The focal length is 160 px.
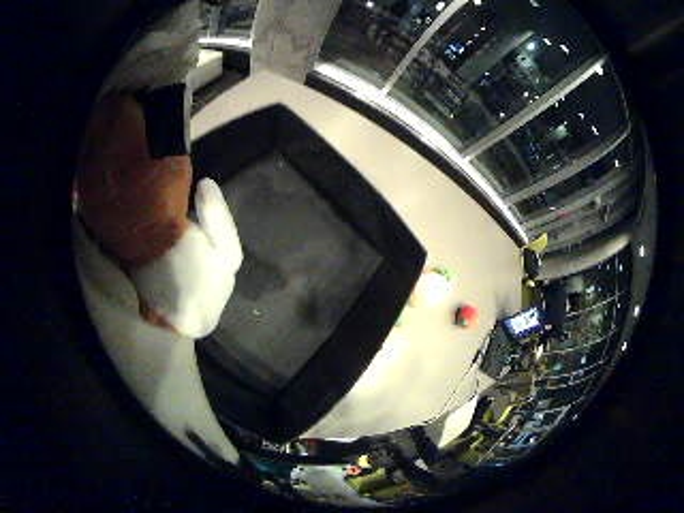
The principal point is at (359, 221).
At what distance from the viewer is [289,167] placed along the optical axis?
332 mm

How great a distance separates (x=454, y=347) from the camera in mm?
374

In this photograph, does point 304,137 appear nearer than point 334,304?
Yes

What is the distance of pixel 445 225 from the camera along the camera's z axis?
520mm

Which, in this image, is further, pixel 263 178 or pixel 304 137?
pixel 263 178

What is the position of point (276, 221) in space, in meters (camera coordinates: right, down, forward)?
(-0.166, 0.013, 0.286)

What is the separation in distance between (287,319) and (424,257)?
26.2cm

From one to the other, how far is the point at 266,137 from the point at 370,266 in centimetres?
34.6

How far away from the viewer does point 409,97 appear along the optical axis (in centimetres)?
155.0

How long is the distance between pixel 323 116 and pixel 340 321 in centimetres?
54.2

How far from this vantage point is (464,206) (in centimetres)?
62.7

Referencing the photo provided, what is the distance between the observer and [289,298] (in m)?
0.250

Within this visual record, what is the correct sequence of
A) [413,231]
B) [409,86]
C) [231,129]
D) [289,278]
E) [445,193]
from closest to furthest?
[231,129] < [289,278] < [413,231] < [445,193] < [409,86]

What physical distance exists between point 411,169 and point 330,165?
35.8 centimetres

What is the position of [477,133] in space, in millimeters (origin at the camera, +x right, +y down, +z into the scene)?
(1436, -1011, 1585)

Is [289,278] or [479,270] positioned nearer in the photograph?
[289,278]

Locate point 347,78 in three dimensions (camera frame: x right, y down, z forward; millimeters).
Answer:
(-151, -1347, 1269)

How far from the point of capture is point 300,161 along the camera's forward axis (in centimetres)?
30.1

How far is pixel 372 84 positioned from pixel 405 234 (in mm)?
1892

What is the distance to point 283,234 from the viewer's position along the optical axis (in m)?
0.284

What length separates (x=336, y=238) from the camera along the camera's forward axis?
32.9cm

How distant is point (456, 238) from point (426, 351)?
38.7 cm

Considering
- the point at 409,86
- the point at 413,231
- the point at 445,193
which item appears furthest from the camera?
the point at 409,86
